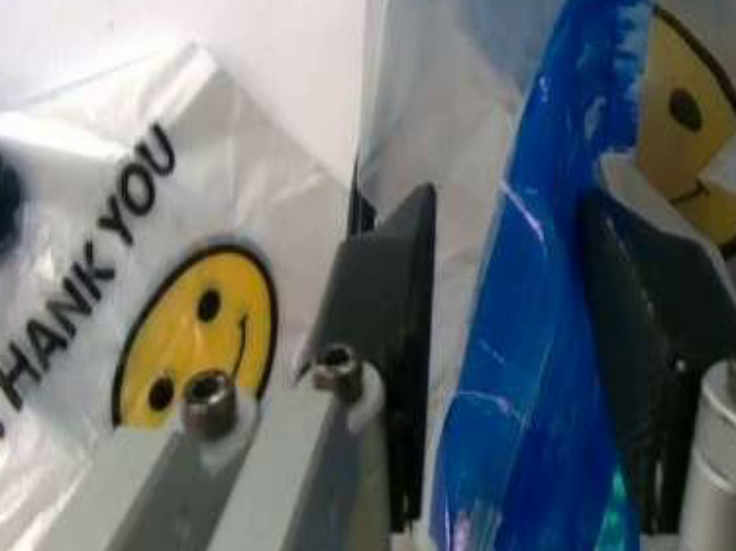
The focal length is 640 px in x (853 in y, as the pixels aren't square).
The point at (93, 130) — depth? (Unit: millimetres) Leave out the unit. 444
What's the camera's distance to the point at (324, 242)? (Unit: millimetres) Leave out the unit. 489
In this picture, how far from the camera is the point at (20, 6)? (Unit: millimetres) Leave out the unit. 456
how far between the point at (242, 351) and the point at (93, 130)
(Unit: millimetres) Leave out the unit. 146
How far does the camera sit from the point at (103, 308)? (Unit: millimetres) Leave out the unit. 431
Distance, the point at (103, 308) to the point at (324, 242)? (Unit: millimetres) Leave out the unit. 151
Camera-to-point at (242, 351) range? (Unit: millimetres) Leave out the unit. 451
